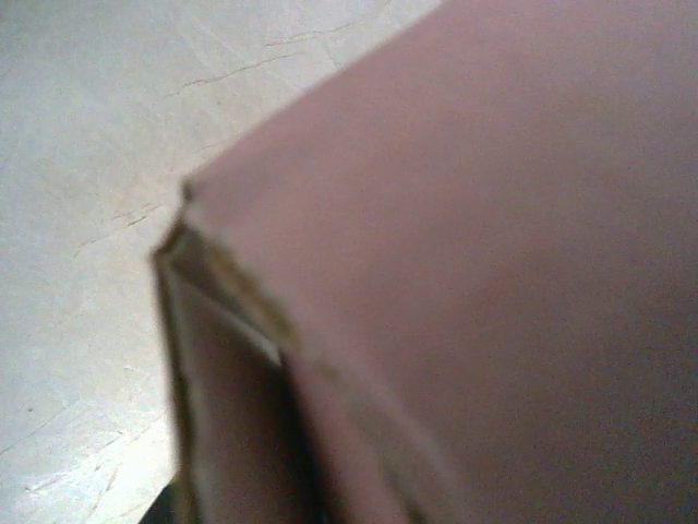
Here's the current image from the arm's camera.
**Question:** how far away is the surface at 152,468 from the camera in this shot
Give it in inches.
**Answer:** 8.0 in.

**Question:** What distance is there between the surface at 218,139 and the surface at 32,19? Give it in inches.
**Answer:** 3.0 in.

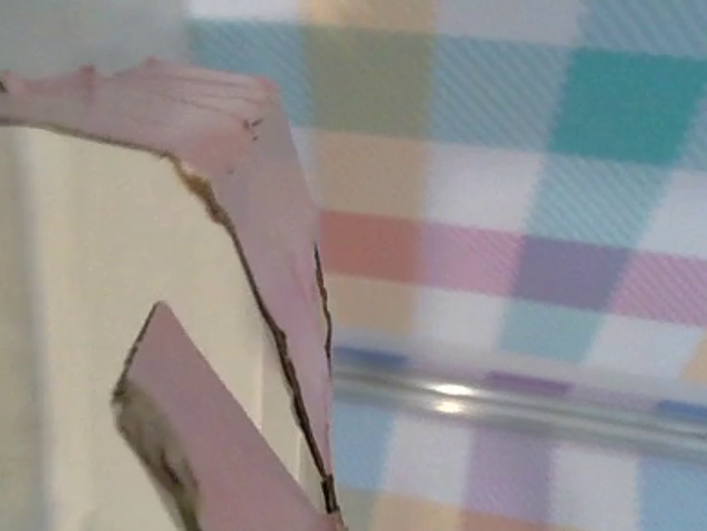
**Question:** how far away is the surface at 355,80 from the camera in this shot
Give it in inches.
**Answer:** 20.1 in.

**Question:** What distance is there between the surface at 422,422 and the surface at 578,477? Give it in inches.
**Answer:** 6.9 in.

